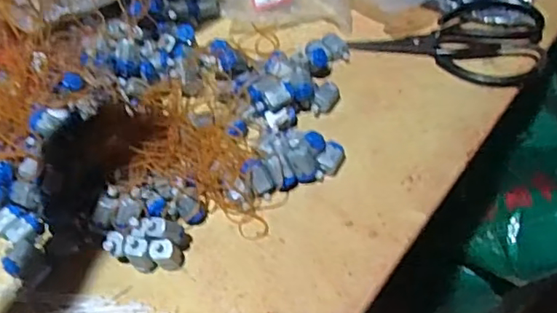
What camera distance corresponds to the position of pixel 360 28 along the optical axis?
2.015ft

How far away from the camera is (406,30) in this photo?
60.5cm

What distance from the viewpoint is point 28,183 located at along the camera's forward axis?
44.5cm

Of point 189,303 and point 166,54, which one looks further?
point 166,54

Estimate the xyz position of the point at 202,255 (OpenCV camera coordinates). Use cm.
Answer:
(-6.1, 8.0, 44.6)

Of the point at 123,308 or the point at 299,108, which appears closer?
the point at 123,308

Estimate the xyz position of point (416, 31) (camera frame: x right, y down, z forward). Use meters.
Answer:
(0.139, -0.127, 0.600)

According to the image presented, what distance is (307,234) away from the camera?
1.494ft

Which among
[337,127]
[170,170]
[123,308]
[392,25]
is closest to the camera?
[123,308]

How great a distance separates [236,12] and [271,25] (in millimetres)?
43

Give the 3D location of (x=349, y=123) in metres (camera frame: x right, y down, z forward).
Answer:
(0.063, -0.030, 0.527)

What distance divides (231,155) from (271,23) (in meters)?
0.194

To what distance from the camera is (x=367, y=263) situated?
0.435 metres

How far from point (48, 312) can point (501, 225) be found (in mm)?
521

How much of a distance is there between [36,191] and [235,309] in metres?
0.188

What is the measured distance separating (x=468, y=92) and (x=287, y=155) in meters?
0.189

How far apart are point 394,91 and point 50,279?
0.350 m

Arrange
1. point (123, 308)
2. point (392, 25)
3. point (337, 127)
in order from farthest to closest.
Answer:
point (392, 25) → point (337, 127) → point (123, 308)

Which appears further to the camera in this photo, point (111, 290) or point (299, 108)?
point (299, 108)

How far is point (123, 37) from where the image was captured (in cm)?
54.3

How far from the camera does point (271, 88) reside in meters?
0.513

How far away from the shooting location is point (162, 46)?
566 millimetres

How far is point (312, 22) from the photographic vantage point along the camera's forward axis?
0.623m
